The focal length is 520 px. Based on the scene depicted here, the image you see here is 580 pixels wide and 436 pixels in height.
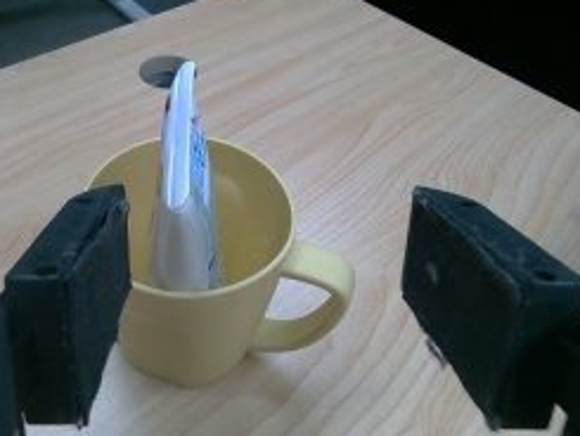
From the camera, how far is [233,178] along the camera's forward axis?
0.791ft

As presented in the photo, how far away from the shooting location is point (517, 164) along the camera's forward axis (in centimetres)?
41.5

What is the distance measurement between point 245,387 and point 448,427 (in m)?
0.102

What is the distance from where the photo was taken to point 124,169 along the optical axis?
222mm

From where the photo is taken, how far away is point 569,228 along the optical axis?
379 mm

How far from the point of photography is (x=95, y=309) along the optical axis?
3.05 inches

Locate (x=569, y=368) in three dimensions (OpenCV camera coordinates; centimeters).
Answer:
(3.6, 2.0, 7.4)

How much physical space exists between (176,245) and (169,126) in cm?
3.7

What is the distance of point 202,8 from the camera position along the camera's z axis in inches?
19.75

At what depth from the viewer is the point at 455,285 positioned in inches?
3.51

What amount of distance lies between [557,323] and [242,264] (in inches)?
7.65

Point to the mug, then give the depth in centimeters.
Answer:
(195, 340), 21.0 centimeters

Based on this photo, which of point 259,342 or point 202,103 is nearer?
point 259,342

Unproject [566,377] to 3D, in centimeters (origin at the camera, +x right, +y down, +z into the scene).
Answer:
(3.6, 2.1, 7.5)

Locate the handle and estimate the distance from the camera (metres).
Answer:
(342, 287), 0.207 metres

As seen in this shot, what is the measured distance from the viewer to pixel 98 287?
0.079 metres

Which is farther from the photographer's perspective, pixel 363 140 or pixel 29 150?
pixel 363 140

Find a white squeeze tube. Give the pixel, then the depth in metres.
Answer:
(183, 200), 0.131 metres

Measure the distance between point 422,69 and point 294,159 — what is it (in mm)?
182

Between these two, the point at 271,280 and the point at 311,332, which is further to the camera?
the point at 311,332
